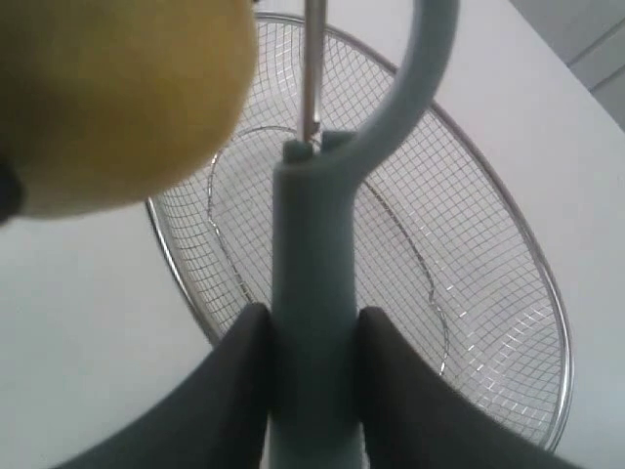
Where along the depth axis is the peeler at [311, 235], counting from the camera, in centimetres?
~10.2 cm
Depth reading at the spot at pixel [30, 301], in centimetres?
~25.4 cm
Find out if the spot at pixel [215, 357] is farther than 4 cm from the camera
Yes
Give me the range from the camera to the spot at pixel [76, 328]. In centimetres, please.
~25.6 cm
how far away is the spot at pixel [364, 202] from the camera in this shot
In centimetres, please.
~35.8 cm
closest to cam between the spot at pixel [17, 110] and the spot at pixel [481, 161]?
The spot at pixel [17, 110]
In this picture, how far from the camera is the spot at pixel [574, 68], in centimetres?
~97.4 cm
